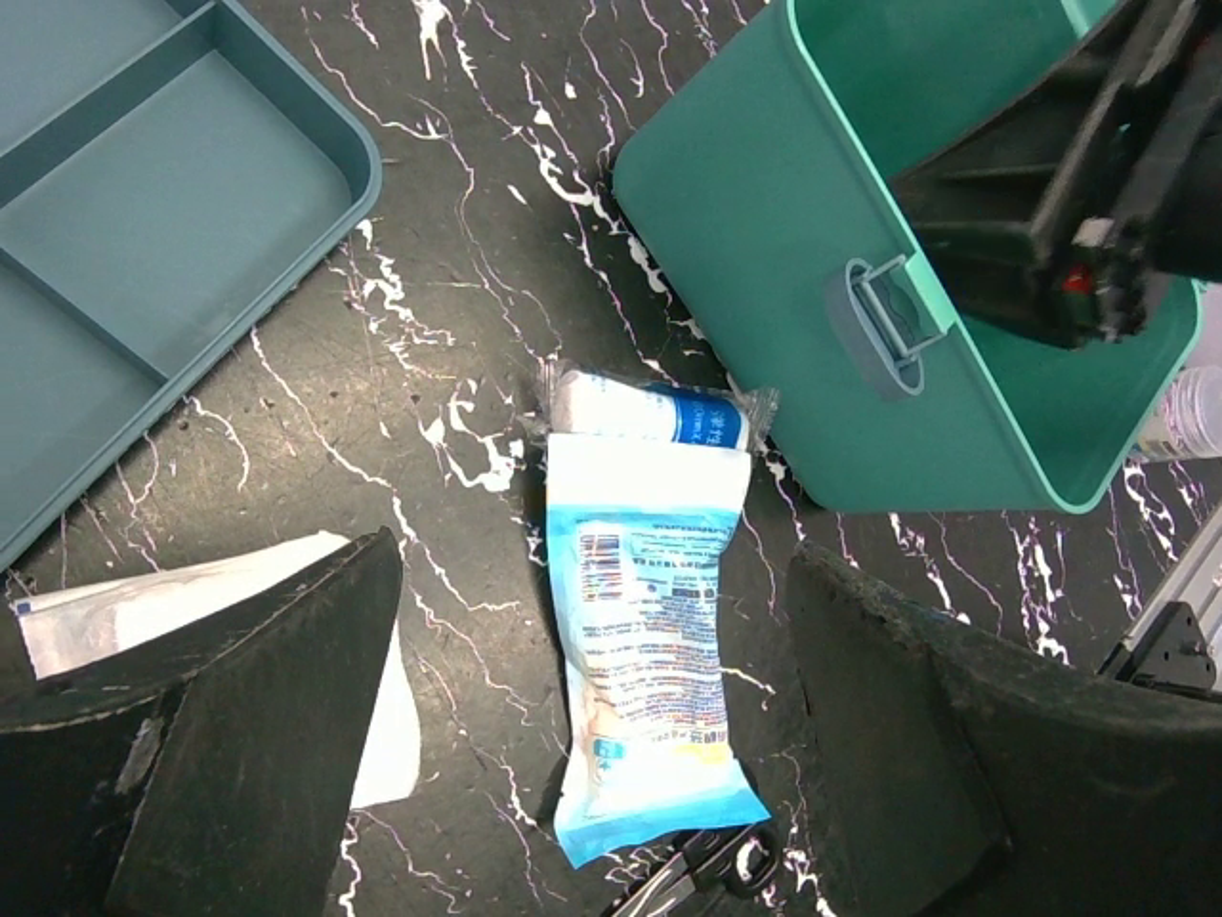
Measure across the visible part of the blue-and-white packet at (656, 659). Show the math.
Physical span ≈ 15.3 cm
Endpoints: (649, 441), (662, 834)
Span in pixels = sqrt((662 - 649)^2 + (834 - 441)^2) = 393 px
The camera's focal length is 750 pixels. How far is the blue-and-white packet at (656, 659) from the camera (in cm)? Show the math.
Depth = focal length * physical span / span in pixels = 750 * 15.3 / 393 = 29.2 cm
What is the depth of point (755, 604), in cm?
35.2
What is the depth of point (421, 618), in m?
0.278
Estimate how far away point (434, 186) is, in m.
0.296
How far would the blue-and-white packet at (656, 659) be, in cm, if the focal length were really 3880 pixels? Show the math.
Depth = focal length * physical span / span in pixels = 3880 * 15.3 / 393 = 151.1 cm
